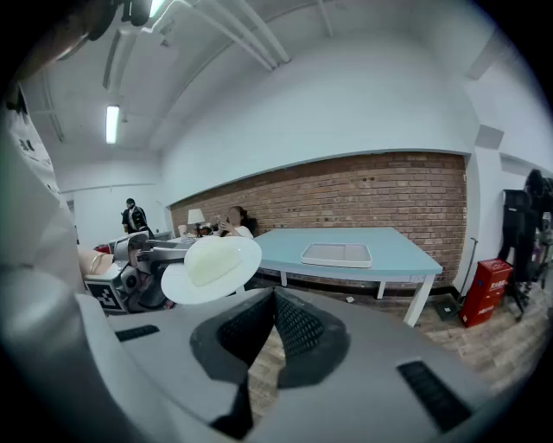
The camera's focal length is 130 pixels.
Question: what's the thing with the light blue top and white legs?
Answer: that's a table.

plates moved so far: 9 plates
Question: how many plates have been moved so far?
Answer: 9 plates have been moved so far.

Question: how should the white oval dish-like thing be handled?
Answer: grip it gently by the rim and keep it level.

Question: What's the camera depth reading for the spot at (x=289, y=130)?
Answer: 1.19m

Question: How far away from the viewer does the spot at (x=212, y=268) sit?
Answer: 0.16m

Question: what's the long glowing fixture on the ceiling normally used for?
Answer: it's used to light up the room.

